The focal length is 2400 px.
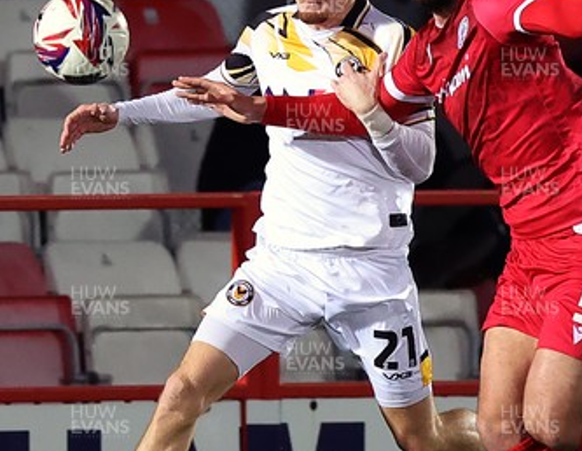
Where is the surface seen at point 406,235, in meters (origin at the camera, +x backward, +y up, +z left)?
(-7.00, -0.03, -0.34)

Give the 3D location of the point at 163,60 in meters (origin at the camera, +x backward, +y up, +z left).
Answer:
(-10.57, 0.73, 0.56)

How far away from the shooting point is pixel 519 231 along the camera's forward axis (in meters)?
6.31

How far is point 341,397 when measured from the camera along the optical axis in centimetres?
759

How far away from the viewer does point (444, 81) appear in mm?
6296

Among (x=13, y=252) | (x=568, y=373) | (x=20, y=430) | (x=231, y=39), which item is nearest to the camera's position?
(x=568, y=373)

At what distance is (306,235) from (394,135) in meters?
0.53

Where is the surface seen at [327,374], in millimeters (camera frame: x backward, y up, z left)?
(-8314, -518, -127)

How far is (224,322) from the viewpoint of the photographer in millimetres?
6681

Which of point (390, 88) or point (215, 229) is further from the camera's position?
point (215, 229)

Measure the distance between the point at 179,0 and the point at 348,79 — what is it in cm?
486

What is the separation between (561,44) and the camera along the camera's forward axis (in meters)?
10.7

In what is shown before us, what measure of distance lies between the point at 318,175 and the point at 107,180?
10.4 ft

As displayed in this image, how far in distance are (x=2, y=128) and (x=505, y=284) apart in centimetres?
450

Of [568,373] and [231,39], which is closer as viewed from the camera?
[568,373]

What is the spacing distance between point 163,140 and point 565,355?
4.61 metres

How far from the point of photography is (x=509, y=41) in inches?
238

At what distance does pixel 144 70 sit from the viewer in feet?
34.6

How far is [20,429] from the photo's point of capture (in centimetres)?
749

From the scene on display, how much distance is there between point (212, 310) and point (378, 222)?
554 millimetres

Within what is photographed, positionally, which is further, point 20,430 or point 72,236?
point 72,236

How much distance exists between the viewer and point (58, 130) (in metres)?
10.2

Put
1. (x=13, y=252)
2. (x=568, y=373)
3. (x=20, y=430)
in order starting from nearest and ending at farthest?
(x=568, y=373) → (x=20, y=430) → (x=13, y=252)
